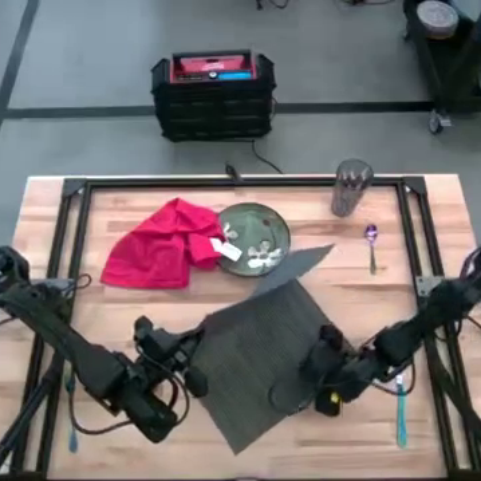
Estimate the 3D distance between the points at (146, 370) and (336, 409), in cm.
40.4
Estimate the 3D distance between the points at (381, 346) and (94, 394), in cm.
51.5
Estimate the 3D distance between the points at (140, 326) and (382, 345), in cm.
46.0
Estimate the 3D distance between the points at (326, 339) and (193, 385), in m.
0.335
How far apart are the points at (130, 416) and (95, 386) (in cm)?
7.9
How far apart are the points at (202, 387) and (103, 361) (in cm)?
18.0
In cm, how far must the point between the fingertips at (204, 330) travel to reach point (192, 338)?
3.6
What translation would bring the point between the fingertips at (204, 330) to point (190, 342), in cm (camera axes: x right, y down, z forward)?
-2.3, 1.6, -3.5
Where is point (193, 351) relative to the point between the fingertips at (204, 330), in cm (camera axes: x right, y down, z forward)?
-1.9, 3.7, -2.3
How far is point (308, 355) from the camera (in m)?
0.882
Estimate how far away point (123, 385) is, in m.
0.728
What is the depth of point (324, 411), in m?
0.861
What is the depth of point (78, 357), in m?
0.667
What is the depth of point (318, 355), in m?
0.866
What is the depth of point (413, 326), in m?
0.753
